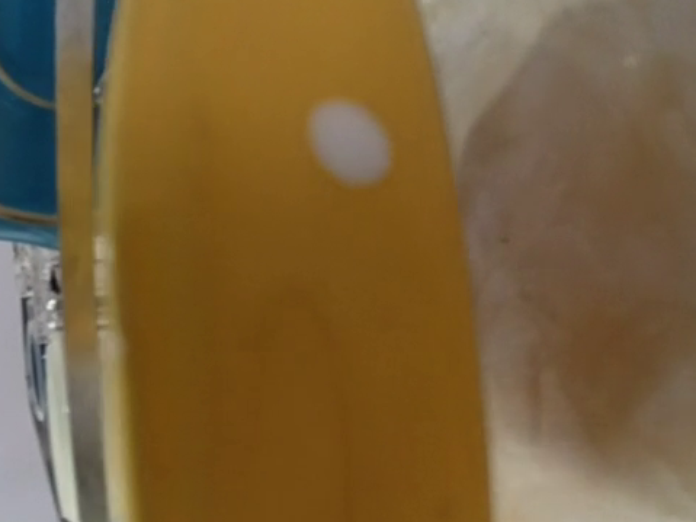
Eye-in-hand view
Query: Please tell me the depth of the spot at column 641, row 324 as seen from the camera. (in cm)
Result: 17.2
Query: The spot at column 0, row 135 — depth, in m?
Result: 0.267
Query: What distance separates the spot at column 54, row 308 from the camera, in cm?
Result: 37.4
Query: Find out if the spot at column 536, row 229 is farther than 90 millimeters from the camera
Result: Yes.
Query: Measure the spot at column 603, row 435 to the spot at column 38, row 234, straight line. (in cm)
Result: 22.2
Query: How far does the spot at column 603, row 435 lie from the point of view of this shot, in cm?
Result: 18.4
